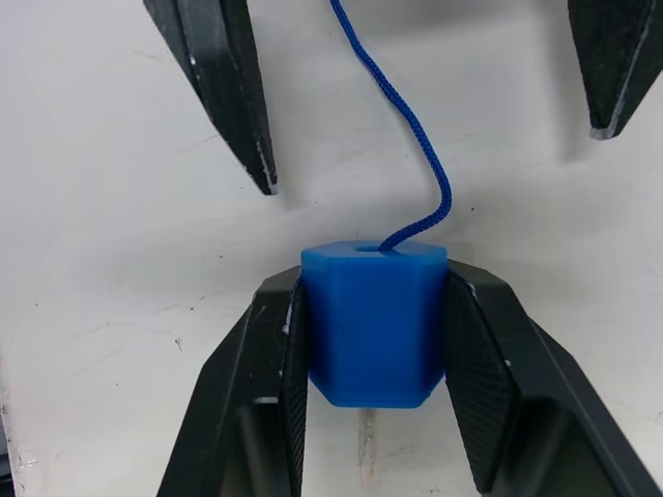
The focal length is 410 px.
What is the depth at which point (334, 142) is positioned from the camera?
0.104m

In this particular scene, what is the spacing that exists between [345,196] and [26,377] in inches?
4.23

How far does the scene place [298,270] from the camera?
90mm

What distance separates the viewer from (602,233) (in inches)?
3.94

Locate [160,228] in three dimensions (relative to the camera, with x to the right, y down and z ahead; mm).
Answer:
(-47, -5, 111)

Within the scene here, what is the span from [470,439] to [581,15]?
0.087 metres

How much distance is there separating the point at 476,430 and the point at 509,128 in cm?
7.0

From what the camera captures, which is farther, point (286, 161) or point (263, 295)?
point (286, 161)

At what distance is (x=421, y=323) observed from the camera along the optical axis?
79 mm

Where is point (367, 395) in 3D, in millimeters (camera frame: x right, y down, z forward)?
(7, 30, 81)

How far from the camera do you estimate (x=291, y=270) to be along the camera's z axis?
9.1 centimetres

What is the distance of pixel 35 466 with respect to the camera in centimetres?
11.8

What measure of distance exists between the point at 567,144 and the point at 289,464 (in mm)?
96

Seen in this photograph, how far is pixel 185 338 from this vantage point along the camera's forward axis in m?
0.112

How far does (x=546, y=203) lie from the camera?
0.327ft

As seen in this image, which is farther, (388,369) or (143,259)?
(143,259)

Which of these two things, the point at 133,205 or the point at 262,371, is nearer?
the point at 262,371

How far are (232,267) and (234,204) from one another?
0.017 meters

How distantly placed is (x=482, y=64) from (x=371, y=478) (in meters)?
0.106

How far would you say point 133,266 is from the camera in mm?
112

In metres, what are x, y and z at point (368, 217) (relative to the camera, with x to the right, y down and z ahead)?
(0.009, -0.007, 0.104)
